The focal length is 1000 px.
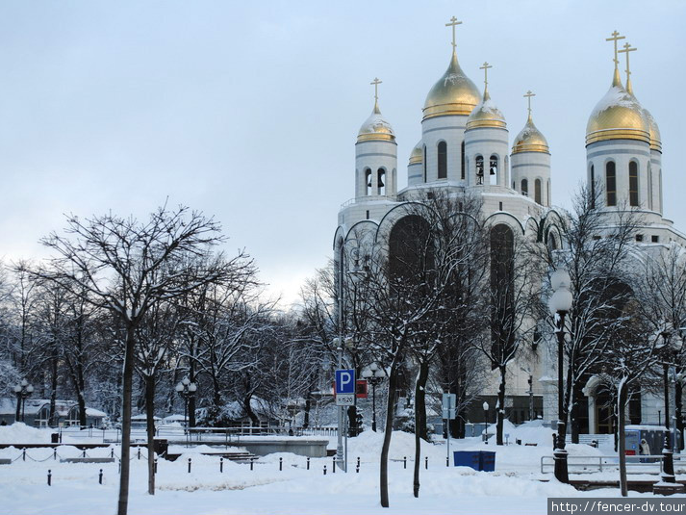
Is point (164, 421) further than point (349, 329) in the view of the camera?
Yes

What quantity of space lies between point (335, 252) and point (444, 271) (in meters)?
30.4

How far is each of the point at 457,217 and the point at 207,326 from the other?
511 inches

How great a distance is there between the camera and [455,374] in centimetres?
4318

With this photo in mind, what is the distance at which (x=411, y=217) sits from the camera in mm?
57279

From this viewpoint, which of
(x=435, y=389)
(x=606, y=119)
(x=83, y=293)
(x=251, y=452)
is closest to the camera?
(x=83, y=293)

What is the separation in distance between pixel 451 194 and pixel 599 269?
91.2 ft

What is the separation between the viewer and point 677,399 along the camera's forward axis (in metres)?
33.4

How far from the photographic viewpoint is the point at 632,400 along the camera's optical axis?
52.7 m

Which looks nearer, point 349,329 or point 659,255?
point 349,329

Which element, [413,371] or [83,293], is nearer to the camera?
[83,293]

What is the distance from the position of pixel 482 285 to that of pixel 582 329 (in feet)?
43.7

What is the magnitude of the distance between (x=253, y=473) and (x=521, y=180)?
2016 inches

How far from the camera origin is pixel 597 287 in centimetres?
3829

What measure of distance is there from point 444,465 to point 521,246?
56.1 ft

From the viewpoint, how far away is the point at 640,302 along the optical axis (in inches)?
1620

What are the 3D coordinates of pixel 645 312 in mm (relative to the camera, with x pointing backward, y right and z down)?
(-38178, 11530, 2093)

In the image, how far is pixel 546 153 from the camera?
240ft

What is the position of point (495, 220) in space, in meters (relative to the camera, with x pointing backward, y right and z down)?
(-60.01, 9.11, -2.19)

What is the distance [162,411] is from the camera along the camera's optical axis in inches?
2820

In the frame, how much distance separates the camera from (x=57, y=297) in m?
46.0

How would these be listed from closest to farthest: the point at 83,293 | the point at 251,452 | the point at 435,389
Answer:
the point at 83,293 < the point at 251,452 < the point at 435,389

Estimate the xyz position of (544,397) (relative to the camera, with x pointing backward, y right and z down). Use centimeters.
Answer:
(-5266, 1057, 734)
